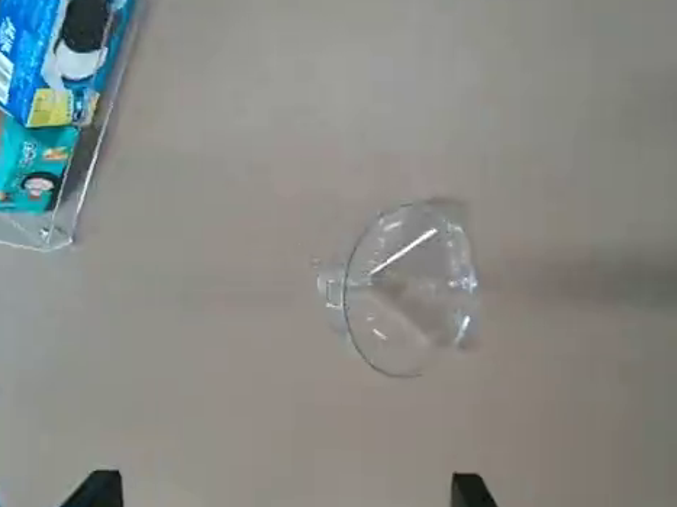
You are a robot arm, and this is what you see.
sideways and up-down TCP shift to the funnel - Right by 68 mm / up by 25 mm
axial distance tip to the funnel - 270 mm
